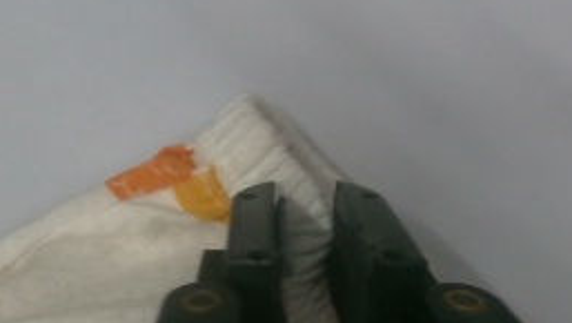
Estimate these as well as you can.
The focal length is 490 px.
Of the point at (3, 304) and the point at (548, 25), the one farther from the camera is the point at (548, 25).
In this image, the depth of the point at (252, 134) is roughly 11.4 cm.
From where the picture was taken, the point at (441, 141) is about 13.9 cm away.
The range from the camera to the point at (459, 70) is 14.6 cm.
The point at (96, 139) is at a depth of 14.2 cm.
